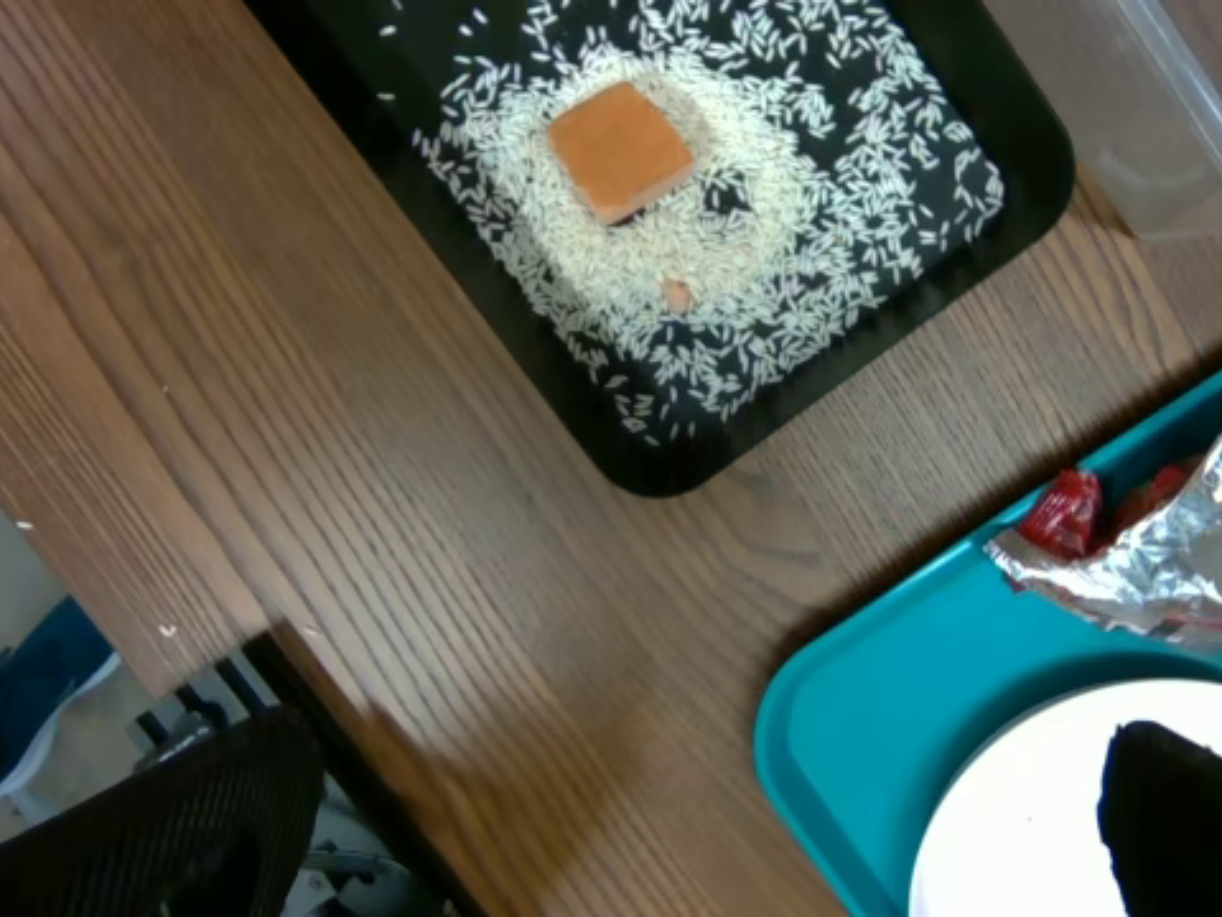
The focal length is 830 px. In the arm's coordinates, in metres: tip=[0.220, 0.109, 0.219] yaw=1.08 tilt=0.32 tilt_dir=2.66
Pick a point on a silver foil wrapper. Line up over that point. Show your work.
Silver foil wrapper: at (1200, 576)
Going straight down, the gripper lands at: (710, 474)
Error right in the image ≈ 0.177 m
Error up in the image ≈ -0.031 m
Image right, in the arm's axes = (cos(yaw), sin(yaw)) = (cos(1.08), sin(1.08)) = (0.471, 0.882)
Image up, in the arm's axes = (-sin(yaw), cos(yaw)) = (-0.882, 0.471)
Move = error right × image right + error up × image up = 0.177 × (0.471, 0.882) + (-0.031) × (-0.882, 0.471) = (0.111, 0.142) m
Goal = tip + move = (0.220, 0.109) + (0.111, 0.142) = (0.331, 0.251) m
Distance to move = √(0.111² + 0.142²) = 0.180 m
Lined up before the move (within 0.02 m)? 0.180 ≥ 0.02, so no
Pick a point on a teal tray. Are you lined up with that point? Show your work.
Teal tray: at (889, 699)
Going straight down, the gripper lands at: (710, 474)
Error right in the image ≈ 0.072 m
Error up in the image ≈ -0.091 m
Image right, in the arm's axes = (cos(yaw), sin(yaw)) = (cos(1.08), sin(1.08)) = (0.471, 0.882)
Image up, in the arm's axes = (-sin(yaw), cos(yaw)) = (-0.882, 0.471)
Move = error right × image right + error up × image up = 0.072 × (0.471, 0.882) + (-0.091) × (-0.882, 0.471) = (0.114, 0.021) m
Goal = tip + move = (0.220, 0.109) + (0.114, 0.021) = (0.334, 0.130) m
Distance to move = √(0.114² + 0.021²) = 0.116 m
Lined up (within 0.02 m)? 0.116 ≥ 0.02, so no
